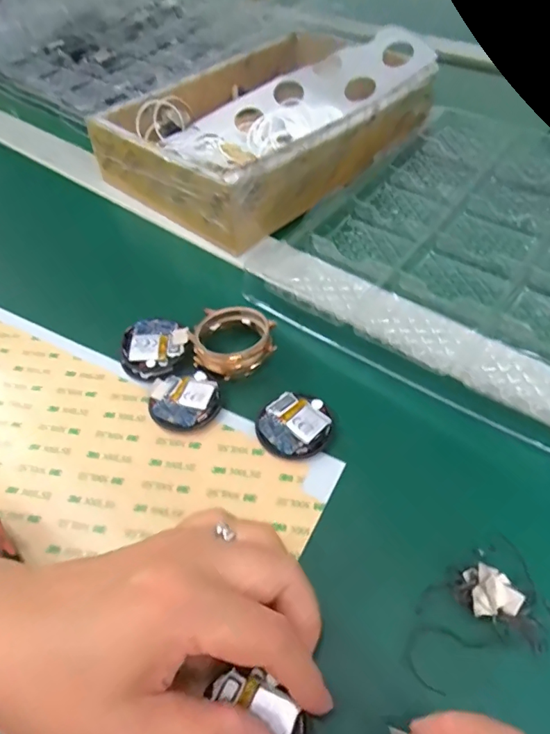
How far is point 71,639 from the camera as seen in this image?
6.30 inches

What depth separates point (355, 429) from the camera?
278mm

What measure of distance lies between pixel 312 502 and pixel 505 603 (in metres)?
0.09

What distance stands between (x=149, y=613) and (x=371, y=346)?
0.20m

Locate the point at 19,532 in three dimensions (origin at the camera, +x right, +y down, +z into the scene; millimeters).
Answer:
(-128, 83, 247)

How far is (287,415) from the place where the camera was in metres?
0.28

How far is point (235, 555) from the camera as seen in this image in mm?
195

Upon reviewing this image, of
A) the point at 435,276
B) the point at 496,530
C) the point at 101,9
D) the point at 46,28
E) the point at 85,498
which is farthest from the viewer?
the point at 101,9

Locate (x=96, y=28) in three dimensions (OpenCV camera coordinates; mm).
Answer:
(-263, -498, 721)

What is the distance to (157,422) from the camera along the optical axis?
0.919ft

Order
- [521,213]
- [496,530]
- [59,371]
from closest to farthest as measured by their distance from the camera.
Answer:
1. [496,530]
2. [59,371]
3. [521,213]

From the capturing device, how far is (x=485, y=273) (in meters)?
0.35

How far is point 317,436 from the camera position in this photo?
0.868 feet

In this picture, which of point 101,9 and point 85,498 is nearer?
point 85,498

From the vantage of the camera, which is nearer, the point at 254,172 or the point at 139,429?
the point at 139,429

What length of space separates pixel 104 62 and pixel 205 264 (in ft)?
0.91

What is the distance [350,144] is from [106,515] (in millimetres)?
333

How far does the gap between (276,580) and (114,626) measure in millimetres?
61

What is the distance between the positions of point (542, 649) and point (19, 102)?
31.03 inches

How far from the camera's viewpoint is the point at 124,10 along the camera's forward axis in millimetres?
744

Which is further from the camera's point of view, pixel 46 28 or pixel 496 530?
pixel 46 28

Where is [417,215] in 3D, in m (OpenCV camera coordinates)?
(0.116, -0.123, 0.398)

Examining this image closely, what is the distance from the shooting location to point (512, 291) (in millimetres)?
339
